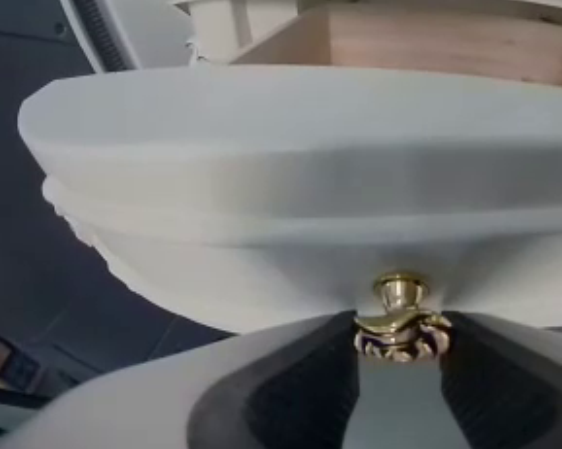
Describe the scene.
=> A wrist or gripper camera looks at a white drawer with a curved front, pulled open so its bare wooden inside shows. A gold-coloured ornate knob on the drawer front sits between two dark gripper fingers. The floor off to the left is dark.
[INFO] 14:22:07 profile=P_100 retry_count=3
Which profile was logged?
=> P_100
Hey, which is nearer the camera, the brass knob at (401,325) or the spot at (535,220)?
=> spot at (535,220)
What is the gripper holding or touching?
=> An ornate gold-coloured drawer knob.
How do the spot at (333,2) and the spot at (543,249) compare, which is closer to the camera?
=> spot at (543,249)
